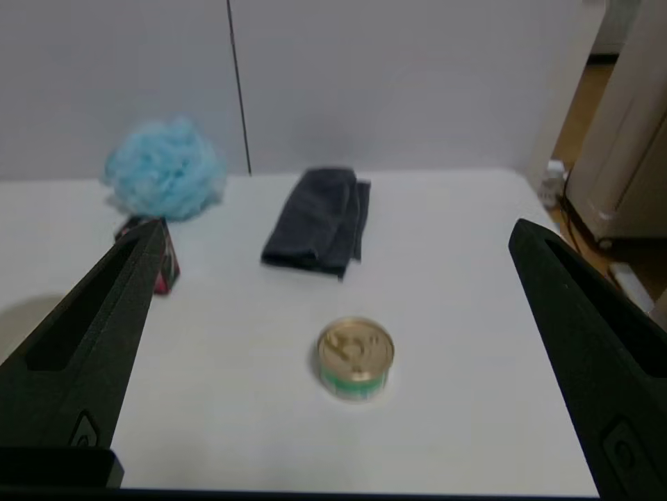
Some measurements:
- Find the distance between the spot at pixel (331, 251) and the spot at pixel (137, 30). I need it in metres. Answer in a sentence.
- Measured in 3D, the distance from the spot at pixel (331, 251) to the spot at pixel (137, 30) is 0.352 m.
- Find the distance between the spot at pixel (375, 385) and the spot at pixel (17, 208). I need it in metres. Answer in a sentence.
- Measured in 3D, the distance from the spot at pixel (375, 385) to the spot at pixel (17, 208) is 0.578 m.
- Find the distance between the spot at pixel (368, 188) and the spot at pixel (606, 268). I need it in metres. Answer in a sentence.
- Measured in 3D, the distance from the spot at pixel (368, 188) to the spot at pixel (606, 268) is 1.230 m.
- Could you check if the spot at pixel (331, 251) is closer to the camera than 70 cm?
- yep
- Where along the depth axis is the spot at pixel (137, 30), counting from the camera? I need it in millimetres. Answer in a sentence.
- Along the camera's viewing axis, the spot at pixel (137, 30) is 525 mm out.
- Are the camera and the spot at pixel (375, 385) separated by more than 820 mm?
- nope
